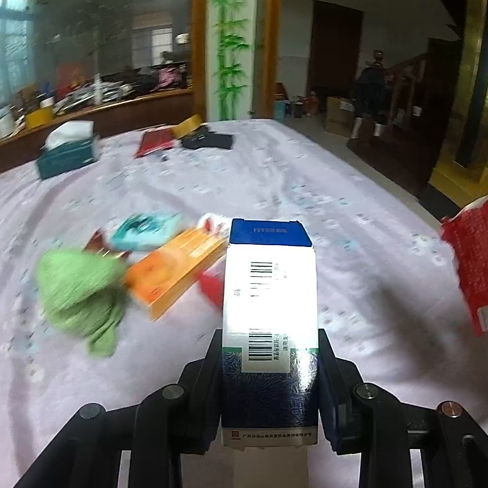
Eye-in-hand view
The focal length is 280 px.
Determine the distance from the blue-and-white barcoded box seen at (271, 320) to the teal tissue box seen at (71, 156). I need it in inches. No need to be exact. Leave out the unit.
24
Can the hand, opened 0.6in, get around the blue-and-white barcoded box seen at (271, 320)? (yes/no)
No
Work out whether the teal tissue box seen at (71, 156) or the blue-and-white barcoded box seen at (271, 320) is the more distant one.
teal tissue box
